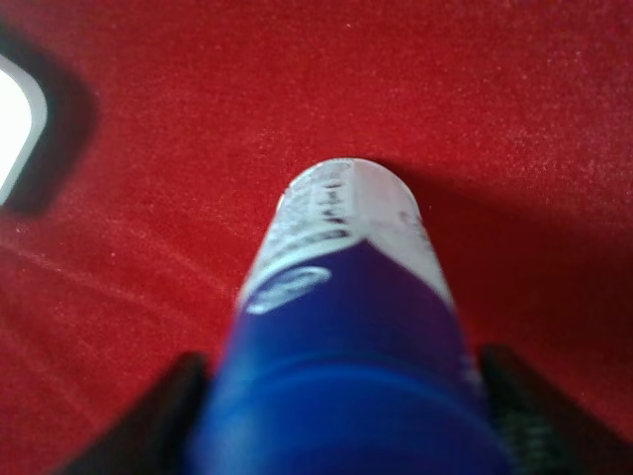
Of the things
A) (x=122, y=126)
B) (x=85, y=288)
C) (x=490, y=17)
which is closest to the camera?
(x=490, y=17)

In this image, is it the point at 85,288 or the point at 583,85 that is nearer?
the point at 583,85

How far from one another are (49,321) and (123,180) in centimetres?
6.8

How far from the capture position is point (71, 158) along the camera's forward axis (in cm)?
22.2

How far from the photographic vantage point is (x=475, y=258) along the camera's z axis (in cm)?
22.2

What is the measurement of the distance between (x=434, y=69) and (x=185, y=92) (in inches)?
3.43

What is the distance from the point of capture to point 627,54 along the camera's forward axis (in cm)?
19.8

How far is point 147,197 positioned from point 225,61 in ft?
0.19

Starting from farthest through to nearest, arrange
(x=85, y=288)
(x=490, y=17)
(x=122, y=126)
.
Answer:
(x=85, y=288) → (x=122, y=126) → (x=490, y=17)

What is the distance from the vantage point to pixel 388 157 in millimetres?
214

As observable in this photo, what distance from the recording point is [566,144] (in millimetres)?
208

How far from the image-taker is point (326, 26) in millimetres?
202

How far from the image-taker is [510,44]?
0.20 meters

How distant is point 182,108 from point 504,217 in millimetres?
122

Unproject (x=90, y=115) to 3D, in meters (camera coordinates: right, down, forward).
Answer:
(-0.081, -0.046, 0.217)

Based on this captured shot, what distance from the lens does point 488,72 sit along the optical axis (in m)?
0.20

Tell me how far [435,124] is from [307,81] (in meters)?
0.05

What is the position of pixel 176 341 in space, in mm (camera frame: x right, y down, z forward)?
(-56, 41, 242)

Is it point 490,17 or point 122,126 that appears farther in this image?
point 122,126

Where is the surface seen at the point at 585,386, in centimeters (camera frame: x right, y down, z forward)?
(10.5, 5.6, 23.5)

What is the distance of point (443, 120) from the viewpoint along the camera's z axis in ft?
0.68

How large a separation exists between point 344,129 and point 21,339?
157mm

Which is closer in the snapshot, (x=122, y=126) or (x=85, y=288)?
(x=122, y=126)
